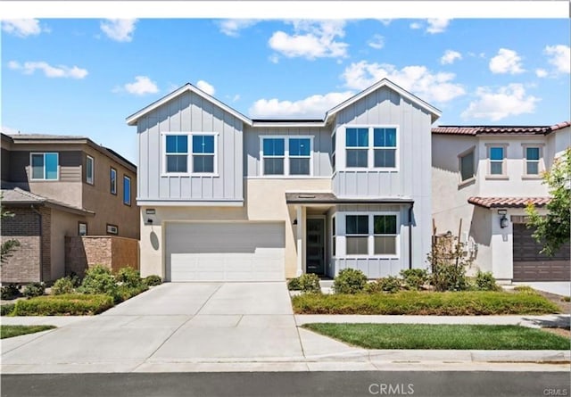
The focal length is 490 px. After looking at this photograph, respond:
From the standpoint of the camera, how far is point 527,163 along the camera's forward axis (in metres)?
18.9

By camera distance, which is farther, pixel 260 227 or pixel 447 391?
pixel 260 227

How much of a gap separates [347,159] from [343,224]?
233 centimetres

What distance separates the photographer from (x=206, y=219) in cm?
1831

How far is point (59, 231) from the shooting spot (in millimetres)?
18375

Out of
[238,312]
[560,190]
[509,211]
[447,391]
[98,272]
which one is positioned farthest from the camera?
[509,211]

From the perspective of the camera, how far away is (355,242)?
56.8ft

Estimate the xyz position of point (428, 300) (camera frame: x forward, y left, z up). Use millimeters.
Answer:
(11922, -3450, -2450)

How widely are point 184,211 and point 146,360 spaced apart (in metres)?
10.8

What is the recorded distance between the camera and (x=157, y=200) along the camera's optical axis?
702 inches

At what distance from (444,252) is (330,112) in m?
6.35

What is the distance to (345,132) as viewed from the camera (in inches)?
691

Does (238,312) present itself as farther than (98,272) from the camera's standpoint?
No

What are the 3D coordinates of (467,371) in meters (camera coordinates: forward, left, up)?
(7.24, -2.66, -2.53)

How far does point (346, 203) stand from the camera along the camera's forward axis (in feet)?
55.9

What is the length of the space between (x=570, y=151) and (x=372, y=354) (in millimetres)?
5234

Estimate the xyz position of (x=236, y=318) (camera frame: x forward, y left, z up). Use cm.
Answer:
(1106, 109, -269)

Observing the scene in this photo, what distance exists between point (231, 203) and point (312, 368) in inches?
439

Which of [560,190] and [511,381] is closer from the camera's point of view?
[511,381]

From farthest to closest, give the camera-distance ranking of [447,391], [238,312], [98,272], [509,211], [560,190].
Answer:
[509,211]
[98,272]
[238,312]
[560,190]
[447,391]

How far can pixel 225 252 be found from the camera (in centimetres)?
1861

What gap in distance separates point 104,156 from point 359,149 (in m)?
12.3

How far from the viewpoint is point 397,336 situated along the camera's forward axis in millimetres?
8836
